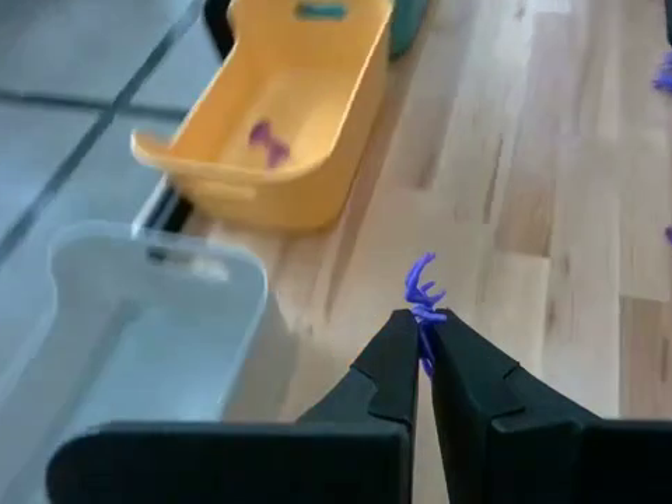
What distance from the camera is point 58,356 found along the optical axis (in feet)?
0.945

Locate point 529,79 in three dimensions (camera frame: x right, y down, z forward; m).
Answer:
(0.171, -0.152, 0.383)

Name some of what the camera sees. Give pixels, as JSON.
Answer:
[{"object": "purple trinket", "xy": [419, 291]}]

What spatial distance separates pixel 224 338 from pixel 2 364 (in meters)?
1.390

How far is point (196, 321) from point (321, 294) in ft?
0.277

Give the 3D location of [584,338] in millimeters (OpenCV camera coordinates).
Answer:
(149, 52, 257)

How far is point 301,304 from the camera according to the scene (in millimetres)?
308

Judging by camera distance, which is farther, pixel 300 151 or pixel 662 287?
pixel 300 151

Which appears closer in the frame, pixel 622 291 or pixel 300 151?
pixel 622 291

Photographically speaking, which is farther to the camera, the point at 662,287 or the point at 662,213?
the point at 662,213

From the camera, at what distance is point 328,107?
0.403 metres

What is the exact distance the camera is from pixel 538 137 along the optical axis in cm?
34.6

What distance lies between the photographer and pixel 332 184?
0.303 meters

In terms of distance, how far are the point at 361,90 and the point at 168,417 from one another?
243mm

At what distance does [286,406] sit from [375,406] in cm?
22.5

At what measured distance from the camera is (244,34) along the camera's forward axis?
1.305ft

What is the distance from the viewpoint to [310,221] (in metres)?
0.324

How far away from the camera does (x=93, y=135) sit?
183.9 centimetres
